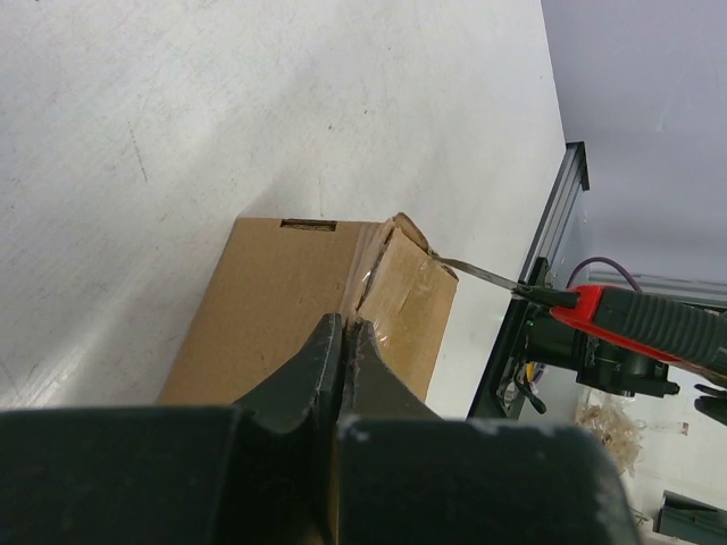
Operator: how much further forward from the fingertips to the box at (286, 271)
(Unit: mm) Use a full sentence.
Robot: In the pointing direction, the distance still to close between the jaws and the box at (286, 271) is 28 millimetres.
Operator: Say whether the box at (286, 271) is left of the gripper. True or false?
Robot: true
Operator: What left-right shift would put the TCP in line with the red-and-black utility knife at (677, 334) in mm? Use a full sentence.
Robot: For the fingers to line up with the red-and-black utility knife at (677, 334), the hand should shift 104 millimetres right.
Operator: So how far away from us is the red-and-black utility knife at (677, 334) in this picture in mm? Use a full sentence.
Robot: The camera's distance to the red-and-black utility knife at (677, 334) comes out to 139 millimetres.
